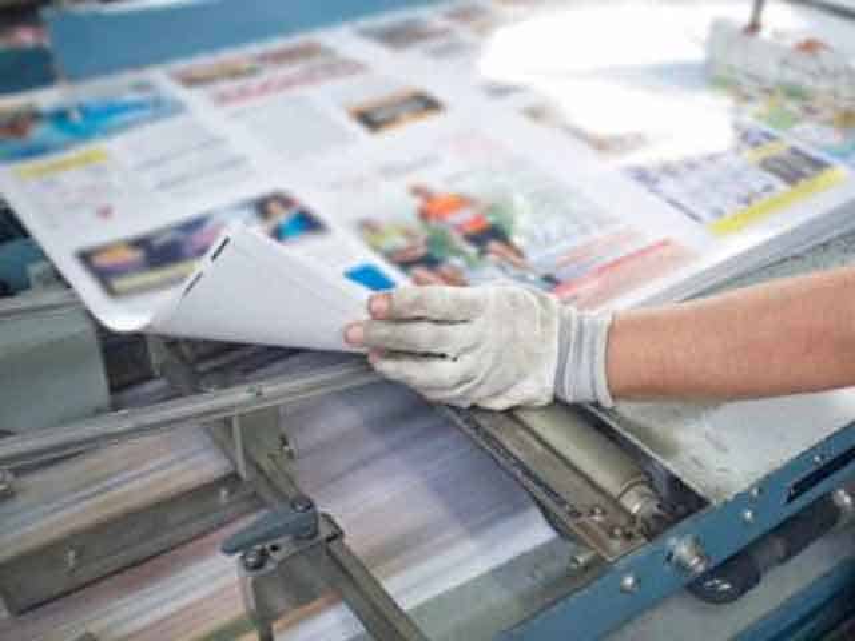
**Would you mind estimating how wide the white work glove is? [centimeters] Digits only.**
8.8

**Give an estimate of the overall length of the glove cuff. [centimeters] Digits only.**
6.7

